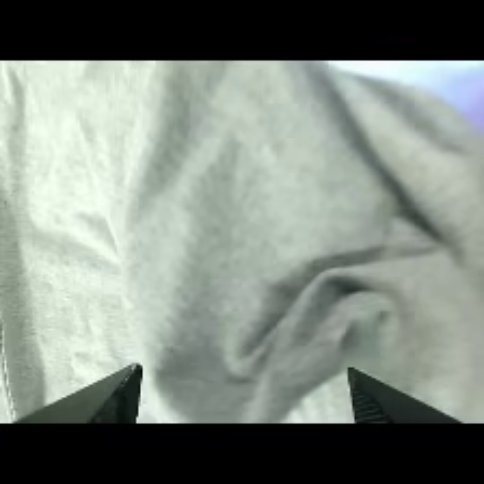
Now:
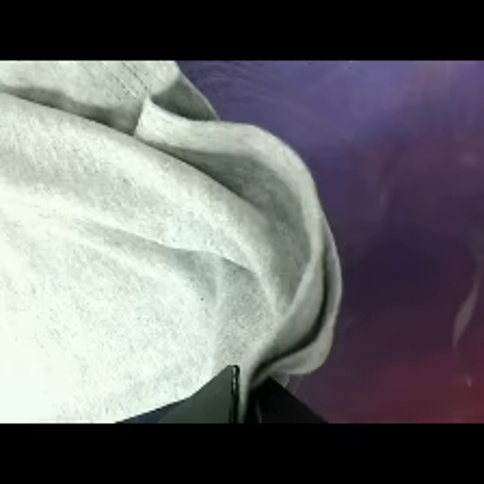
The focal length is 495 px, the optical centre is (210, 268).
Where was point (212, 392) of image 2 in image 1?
on the gripper
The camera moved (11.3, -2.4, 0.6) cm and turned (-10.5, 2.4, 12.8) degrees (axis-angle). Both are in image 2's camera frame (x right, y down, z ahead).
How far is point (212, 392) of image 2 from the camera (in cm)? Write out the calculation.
Match in image 1: it moves with the camera, so can't triangulate
Estimated depth ≈ 16.0 cm
